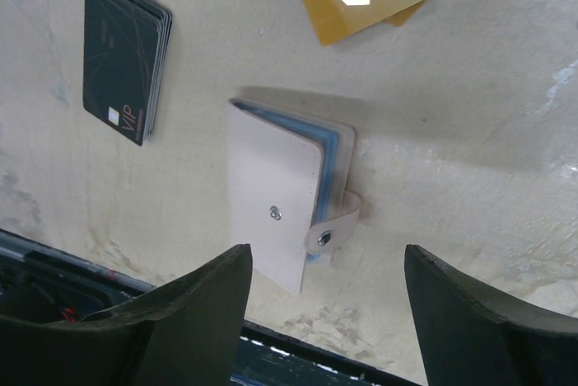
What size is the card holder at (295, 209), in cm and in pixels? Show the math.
Real size ≈ 11.1 cm
Edge pixels: (293, 113), (295, 293)
Size in the image = √((295 - 293)² + (293 - 113)²) = 180 px
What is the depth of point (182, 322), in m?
0.079
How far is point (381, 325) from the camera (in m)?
0.263
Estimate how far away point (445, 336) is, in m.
0.096
